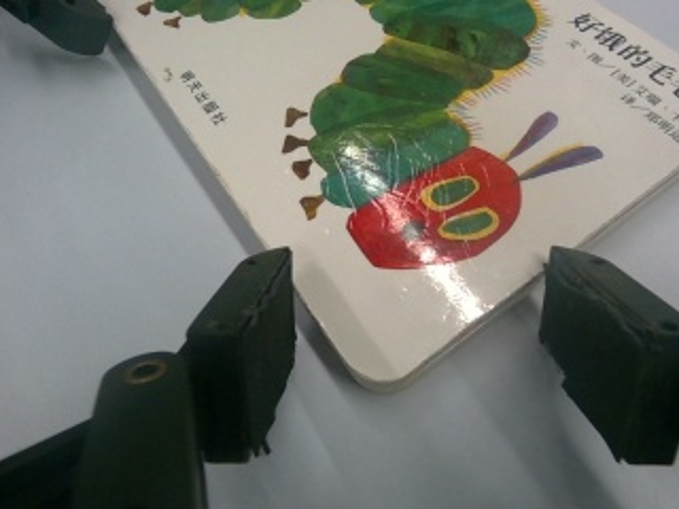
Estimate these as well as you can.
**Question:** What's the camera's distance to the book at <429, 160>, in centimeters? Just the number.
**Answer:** 10.7

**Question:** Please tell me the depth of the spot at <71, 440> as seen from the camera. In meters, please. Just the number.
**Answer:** 0.065

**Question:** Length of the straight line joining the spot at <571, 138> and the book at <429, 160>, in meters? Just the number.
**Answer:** 0.034

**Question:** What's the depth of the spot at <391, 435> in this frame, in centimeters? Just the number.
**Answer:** 9.8

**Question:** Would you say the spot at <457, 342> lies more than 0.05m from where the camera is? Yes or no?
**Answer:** Yes.

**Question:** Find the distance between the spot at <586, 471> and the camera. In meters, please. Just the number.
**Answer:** 0.089

